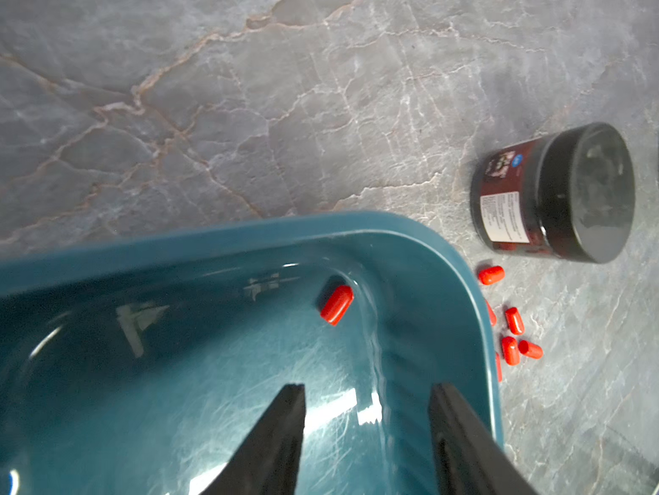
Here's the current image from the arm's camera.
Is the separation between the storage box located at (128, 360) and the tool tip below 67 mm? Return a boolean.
false
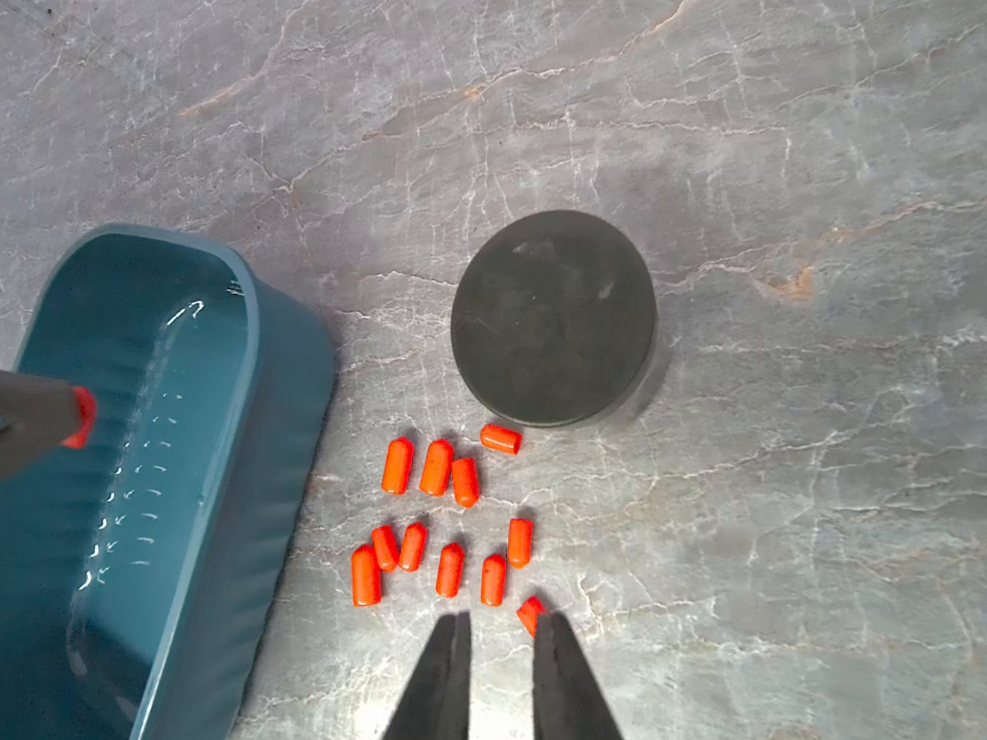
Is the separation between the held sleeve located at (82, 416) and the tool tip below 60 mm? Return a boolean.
false
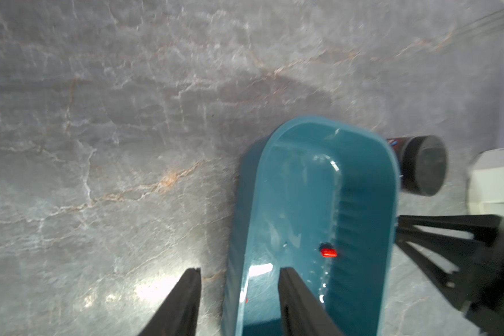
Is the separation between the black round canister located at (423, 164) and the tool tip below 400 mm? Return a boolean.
true
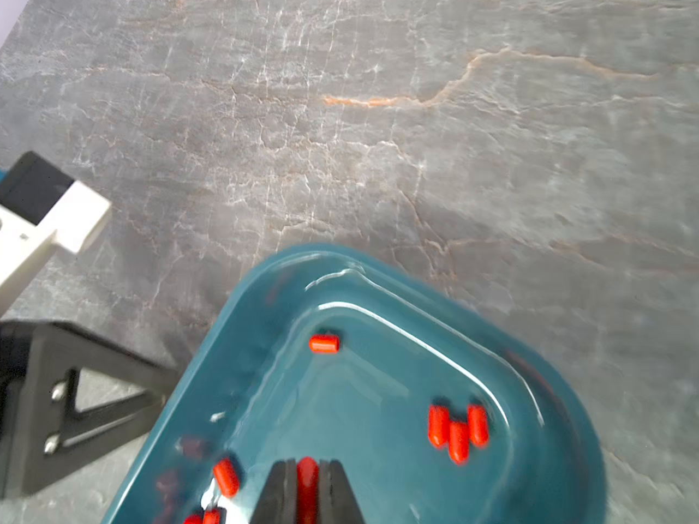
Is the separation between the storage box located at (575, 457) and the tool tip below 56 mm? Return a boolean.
false
